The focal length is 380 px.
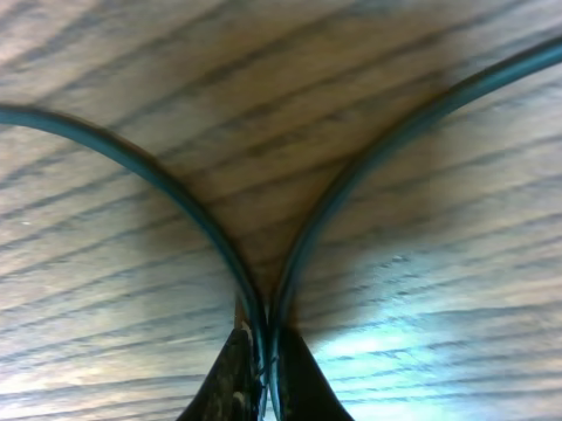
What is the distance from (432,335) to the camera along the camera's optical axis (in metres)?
0.089

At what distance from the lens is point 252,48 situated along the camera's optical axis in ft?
0.225

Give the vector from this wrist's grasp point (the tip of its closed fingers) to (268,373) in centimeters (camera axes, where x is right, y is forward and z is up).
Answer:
(-0.2, -0.6, -0.4)

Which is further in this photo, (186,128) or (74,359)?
(74,359)

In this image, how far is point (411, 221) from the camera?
0.258ft

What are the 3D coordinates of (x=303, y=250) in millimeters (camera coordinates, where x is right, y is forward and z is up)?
(5, 83, -9)

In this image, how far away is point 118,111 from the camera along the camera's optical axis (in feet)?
0.247

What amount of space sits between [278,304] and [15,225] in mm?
64

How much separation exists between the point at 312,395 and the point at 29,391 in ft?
0.312

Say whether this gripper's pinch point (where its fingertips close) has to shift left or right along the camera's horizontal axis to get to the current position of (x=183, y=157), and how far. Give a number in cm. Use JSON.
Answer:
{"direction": "left", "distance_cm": 1.9}

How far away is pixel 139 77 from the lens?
72mm

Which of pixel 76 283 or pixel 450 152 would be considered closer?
pixel 450 152

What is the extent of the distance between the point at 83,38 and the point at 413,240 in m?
0.077

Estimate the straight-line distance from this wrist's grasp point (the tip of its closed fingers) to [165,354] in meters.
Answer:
0.029

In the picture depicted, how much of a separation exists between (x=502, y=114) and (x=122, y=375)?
0.363 ft

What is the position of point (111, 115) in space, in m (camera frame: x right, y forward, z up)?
(-0.034, 0.076, 0.019)

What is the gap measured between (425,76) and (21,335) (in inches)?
4.61

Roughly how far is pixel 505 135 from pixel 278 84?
4.3cm

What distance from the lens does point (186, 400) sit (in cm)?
10.5

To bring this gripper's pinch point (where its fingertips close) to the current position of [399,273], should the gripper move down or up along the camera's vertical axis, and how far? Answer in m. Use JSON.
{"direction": "up", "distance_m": 0.021}

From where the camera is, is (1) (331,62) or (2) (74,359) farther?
(2) (74,359)

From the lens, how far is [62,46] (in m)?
0.071

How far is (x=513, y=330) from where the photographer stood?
8.7 centimetres

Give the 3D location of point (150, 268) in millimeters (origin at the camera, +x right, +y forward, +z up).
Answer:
(-31, 89, -14)

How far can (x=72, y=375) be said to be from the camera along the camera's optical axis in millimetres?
105
